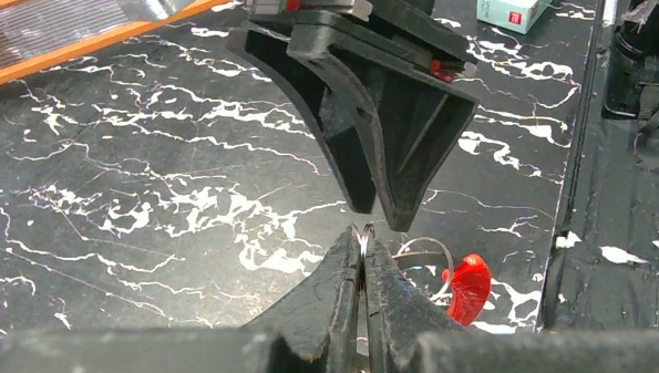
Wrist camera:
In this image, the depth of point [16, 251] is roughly 41.2 centimetres.
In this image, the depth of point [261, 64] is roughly 22.4 centimetres.
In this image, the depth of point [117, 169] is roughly 44.8 centimetres.
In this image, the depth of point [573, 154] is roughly 36.8 centimetres.
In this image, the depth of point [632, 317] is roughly 28.7 centimetres.
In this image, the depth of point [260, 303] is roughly 34.2 centimetres.
